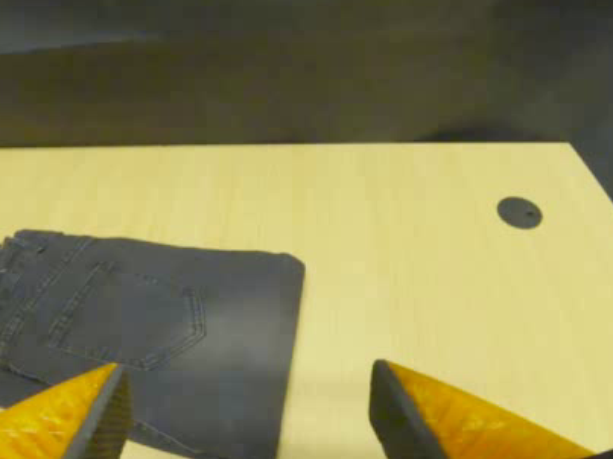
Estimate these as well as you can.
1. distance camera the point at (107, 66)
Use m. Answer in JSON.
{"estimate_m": 0.493}
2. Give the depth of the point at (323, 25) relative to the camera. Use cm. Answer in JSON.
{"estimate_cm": 46.5}
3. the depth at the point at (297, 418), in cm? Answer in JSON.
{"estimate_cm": 35.8}
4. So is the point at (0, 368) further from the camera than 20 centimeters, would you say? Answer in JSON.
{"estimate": true}
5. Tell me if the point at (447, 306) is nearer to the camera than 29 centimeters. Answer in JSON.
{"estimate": false}
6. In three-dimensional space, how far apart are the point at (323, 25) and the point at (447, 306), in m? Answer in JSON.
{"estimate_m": 0.339}
